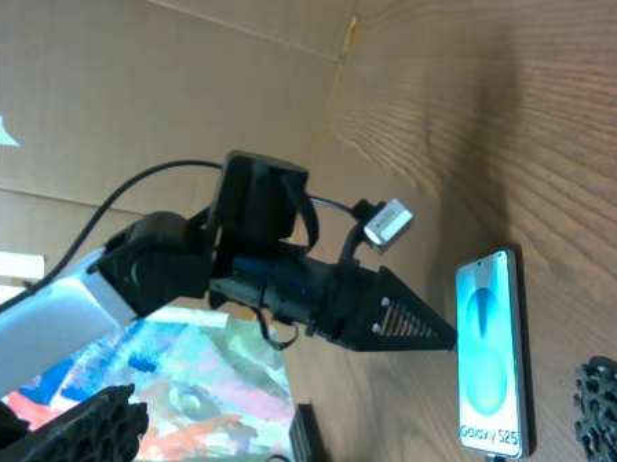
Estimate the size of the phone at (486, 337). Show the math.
Actual span ≈ 14.1 cm
Endpoints: (481, 259), (495, 454)
Apparent span = √((495 − 481)² + (454 − 259)²) = 196 px
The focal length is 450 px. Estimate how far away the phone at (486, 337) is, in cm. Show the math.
Distance = focal length × actual span / apparent span = 450 × 14.1 / 196 = 32.4 cm
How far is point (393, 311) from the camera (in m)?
0.344
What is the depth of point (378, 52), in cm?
68.7
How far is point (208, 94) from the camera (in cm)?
83.3
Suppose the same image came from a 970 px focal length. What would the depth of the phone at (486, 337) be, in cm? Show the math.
Distance = focal length × actual span / apparent span = 970 × 14.1 / 196 = 69.8 cm
